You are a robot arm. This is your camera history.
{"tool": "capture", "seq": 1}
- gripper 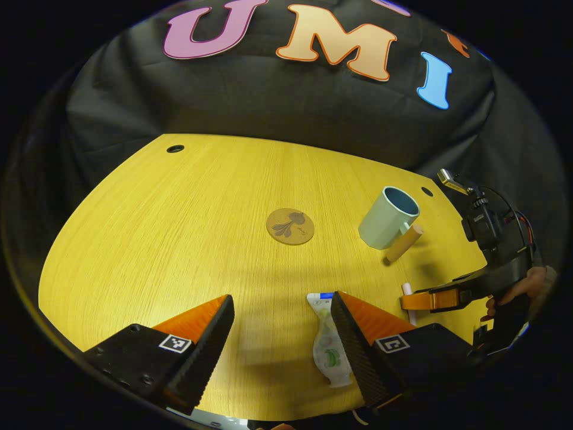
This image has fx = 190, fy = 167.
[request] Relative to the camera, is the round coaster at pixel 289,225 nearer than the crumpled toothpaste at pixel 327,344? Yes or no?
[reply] No
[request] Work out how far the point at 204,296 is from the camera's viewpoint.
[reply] Around 20.0 cm
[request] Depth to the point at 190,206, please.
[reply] Around 31.3 cm
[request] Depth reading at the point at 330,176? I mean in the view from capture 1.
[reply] Around 47.6 cm
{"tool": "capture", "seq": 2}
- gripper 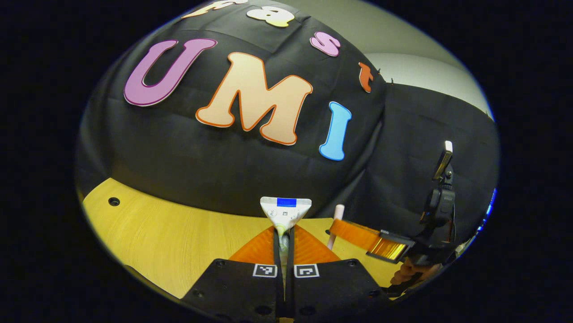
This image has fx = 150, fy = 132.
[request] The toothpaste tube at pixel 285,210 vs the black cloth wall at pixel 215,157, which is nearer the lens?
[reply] The toothpaste tube
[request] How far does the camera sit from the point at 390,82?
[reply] Around 79.6 cm
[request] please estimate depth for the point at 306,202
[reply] Around 13.2 cm
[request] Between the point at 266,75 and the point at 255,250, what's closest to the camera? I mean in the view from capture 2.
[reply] The point at 255,250
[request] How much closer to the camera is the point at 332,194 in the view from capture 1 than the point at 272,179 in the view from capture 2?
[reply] 8.9 cm
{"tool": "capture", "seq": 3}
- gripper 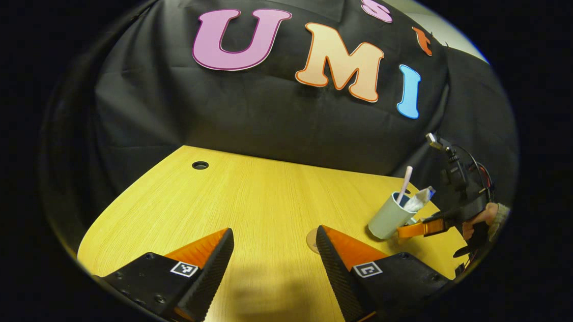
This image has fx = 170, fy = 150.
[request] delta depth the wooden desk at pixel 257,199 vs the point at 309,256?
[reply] Around 13.1 cm
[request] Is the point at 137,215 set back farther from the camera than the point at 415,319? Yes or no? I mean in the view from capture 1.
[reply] Yes
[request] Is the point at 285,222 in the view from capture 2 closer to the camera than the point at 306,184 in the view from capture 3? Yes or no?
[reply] Yes
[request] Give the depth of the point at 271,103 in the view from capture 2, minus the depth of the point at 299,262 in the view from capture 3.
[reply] 20.5 cm
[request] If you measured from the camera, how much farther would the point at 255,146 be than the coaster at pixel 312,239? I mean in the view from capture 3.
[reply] Around 28.6 cm
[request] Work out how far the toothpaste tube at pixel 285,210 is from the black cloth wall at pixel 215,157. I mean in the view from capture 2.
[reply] Around 35.4 cm
